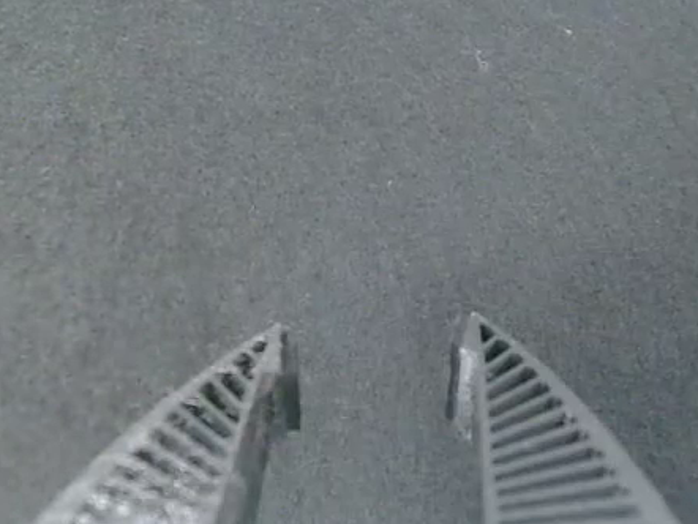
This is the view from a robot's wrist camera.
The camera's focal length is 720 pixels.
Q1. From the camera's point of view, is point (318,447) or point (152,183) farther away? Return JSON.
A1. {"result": "point (152,183)"}

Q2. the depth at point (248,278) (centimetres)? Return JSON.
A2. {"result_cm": 19.1}

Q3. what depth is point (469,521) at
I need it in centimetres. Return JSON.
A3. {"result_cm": 16.6}

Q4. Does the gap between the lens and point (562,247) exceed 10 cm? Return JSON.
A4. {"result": true}

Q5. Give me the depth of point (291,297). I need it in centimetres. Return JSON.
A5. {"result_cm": 18.8}

